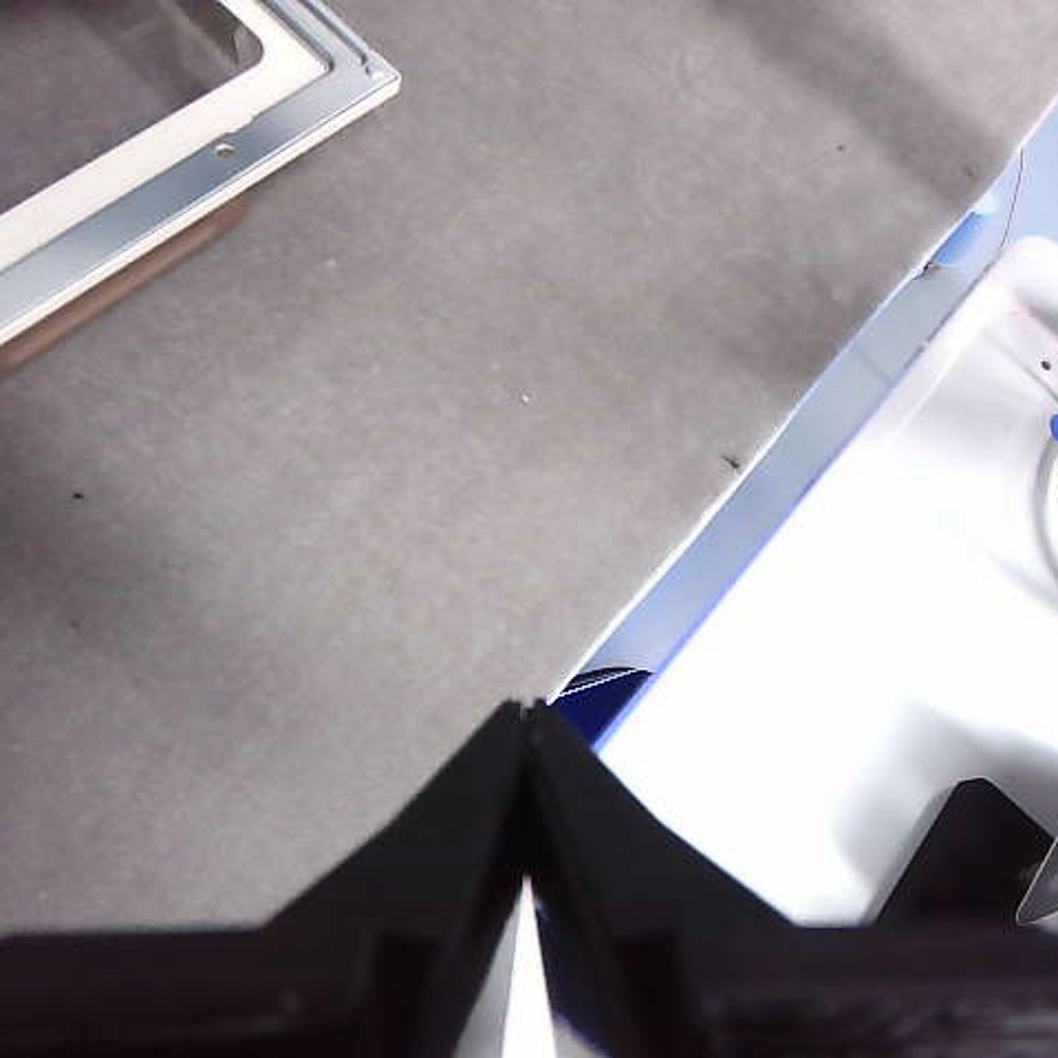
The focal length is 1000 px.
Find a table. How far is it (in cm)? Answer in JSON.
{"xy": [355, 441], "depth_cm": 41.5}
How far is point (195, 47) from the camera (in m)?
0.460
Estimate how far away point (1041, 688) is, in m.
0.450
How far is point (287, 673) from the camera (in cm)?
37.7
